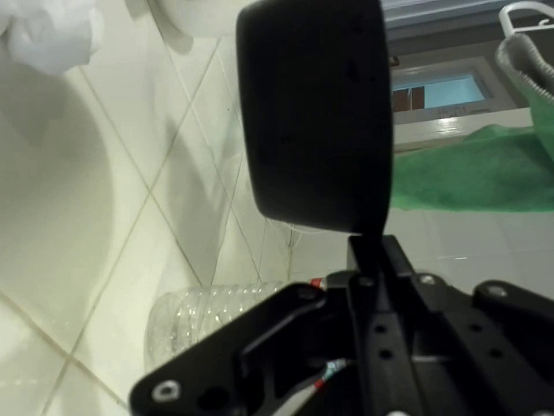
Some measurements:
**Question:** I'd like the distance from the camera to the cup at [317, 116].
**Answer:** ~11.3 cm

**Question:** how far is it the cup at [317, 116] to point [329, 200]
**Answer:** ~2.5 cm

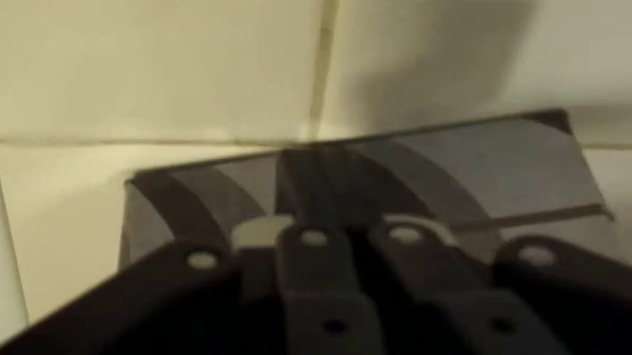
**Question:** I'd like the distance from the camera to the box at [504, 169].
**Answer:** ~20.7 cm

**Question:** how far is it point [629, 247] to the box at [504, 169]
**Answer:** ~7.6 cm

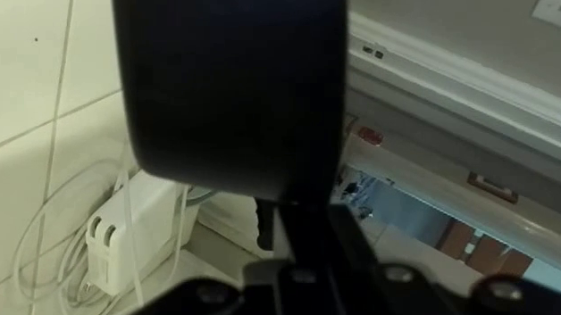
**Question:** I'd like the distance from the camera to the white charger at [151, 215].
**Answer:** ~51.1 cm

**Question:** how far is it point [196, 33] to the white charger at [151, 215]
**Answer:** ~41.0 cm

